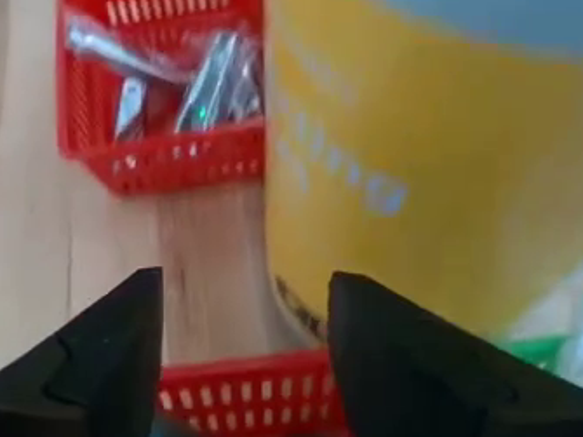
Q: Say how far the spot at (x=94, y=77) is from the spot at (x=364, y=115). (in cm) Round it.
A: 22 cm.
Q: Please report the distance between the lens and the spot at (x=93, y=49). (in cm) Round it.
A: 27 cm.
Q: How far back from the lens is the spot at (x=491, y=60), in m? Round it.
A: 0.09 m.
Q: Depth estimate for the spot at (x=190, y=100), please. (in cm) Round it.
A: 29 cm.
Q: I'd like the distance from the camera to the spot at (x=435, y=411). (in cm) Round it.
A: 7 cm.
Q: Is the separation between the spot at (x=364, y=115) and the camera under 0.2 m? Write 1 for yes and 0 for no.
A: 1
